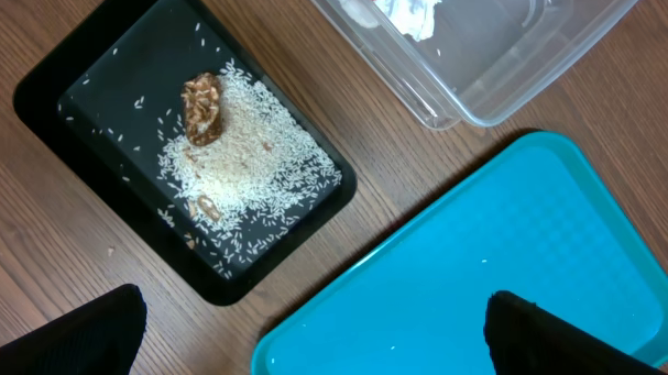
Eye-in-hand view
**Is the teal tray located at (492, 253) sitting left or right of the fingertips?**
Going by the photo, right.

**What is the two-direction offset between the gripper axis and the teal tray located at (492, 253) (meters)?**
You'd move 0.19 m right and 0.17 m down.

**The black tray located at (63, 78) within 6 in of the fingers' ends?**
no

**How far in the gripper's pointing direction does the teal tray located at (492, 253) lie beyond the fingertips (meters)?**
Still 0.24 m.

